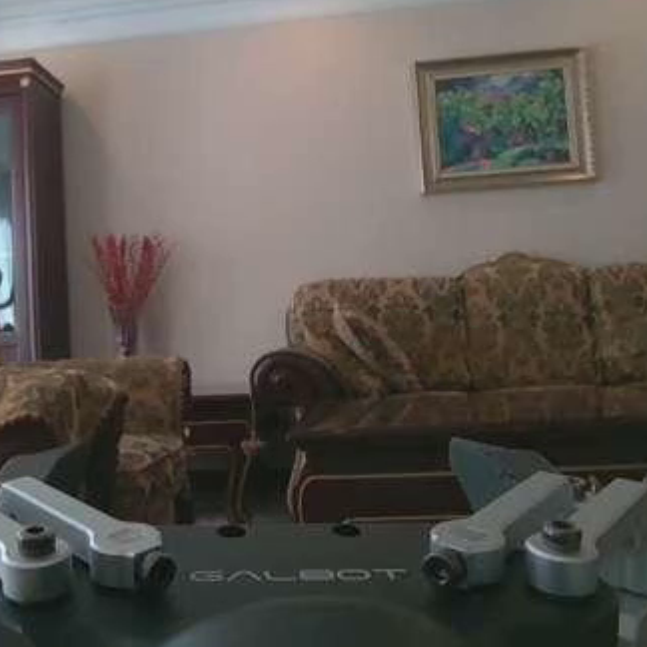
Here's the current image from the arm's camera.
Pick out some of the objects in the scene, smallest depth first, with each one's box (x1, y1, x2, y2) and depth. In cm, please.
floral cushion: [112, 433, 188, 525], 186.5 cm
wooden side table: [184, 395, 256, 523], 296.3 cm
floral cushion: [461, 254, 599, 389], 329.8 cm
floral cushion: [288, 278, 471, 395], 335.0 cm
framed painting: [415, 48, 597, 194], 365.7 cm
vase with red flowers: [90, 234, 172, 357], 377.6 cm

